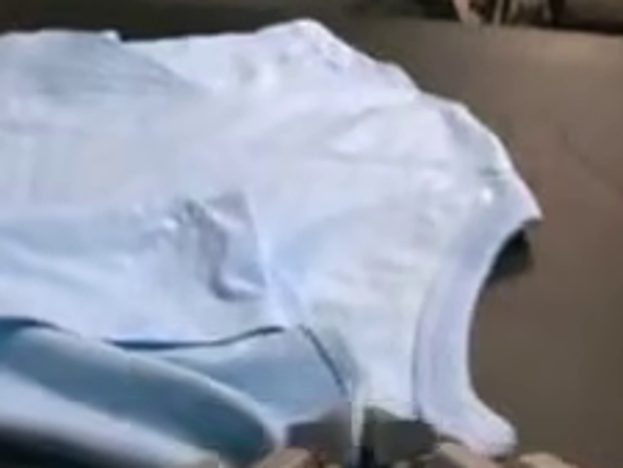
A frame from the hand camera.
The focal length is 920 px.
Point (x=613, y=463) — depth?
Around 25.4 cm.
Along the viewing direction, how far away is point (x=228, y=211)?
Around 32.8 cm.
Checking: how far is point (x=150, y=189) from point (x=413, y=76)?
Around 21.2 cm.
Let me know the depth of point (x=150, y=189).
Around 36.8 cm.
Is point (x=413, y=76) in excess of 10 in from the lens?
Yep.
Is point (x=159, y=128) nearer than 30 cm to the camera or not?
Nope.
